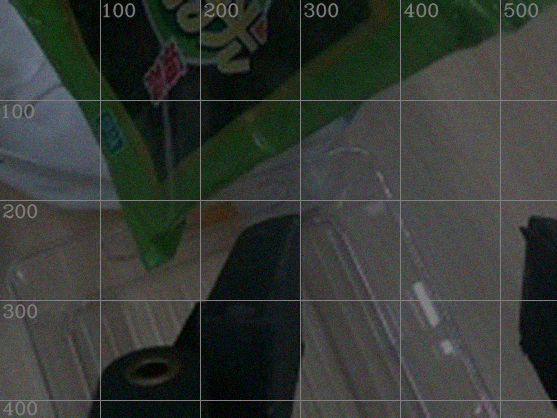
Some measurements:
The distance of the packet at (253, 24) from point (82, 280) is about 213 mm.
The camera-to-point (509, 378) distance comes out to 324 mm.
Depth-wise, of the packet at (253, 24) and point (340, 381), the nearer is the packet at (253, 24).
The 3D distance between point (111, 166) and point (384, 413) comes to 192 mm.
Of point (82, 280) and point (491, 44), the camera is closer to point (82, 280).
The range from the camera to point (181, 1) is 169 mm.
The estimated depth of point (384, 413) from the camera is 313 mm.
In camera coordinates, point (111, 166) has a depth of 203 mm.
